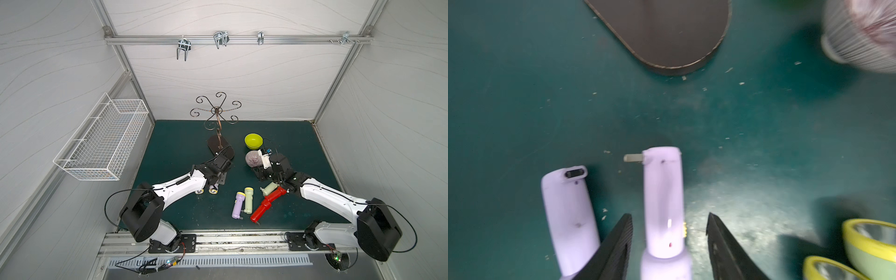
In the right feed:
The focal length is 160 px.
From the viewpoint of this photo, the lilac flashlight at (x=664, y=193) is 13.3 cm away.
